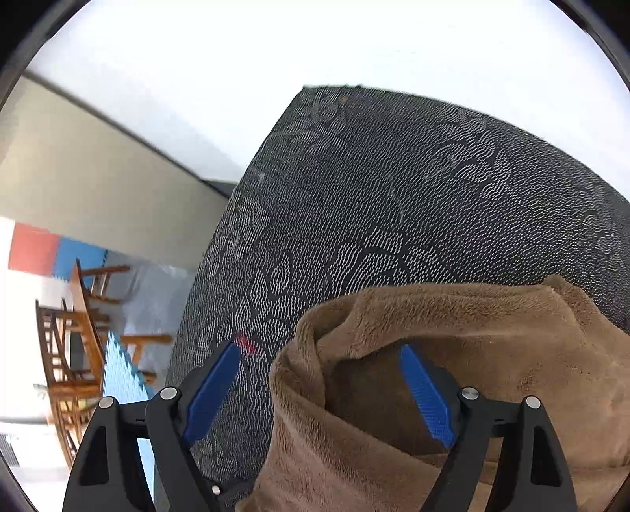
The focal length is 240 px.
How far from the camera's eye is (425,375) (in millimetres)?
81

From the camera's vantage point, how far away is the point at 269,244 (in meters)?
0.30

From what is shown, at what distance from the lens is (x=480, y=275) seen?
8.51 inches

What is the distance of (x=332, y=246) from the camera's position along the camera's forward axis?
277 mm

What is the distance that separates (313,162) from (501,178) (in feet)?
0.83

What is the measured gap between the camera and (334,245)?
0.908 feet

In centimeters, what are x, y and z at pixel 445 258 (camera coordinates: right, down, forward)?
(13.6, -1.2, 23.3)

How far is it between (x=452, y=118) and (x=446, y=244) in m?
0.20

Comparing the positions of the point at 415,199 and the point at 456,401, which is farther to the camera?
the point at 415,199

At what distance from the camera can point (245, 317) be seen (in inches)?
11.59

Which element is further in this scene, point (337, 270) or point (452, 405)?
point (337, 270)

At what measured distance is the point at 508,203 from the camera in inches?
8.50

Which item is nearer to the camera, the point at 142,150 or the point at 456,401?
the point at 456,401

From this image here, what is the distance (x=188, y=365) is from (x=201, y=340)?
5.4 cm

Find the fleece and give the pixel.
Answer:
(452, 335)

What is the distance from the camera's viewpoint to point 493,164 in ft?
0.75

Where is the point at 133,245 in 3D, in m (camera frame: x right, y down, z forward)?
(-0.640, -0.086, 0.664)

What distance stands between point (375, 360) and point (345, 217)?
0.16 metres
